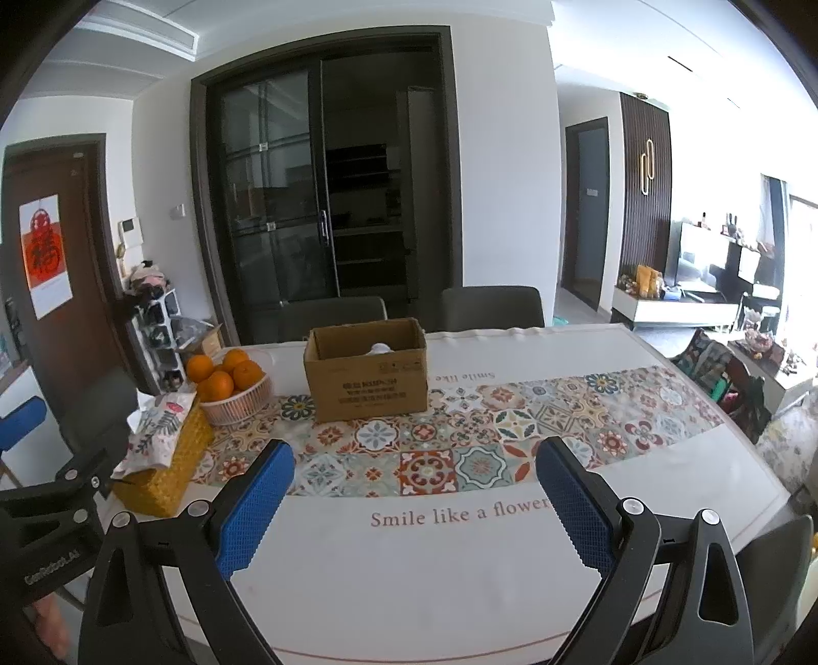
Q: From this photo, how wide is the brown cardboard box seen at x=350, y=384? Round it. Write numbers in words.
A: Twenty-three centimetres.
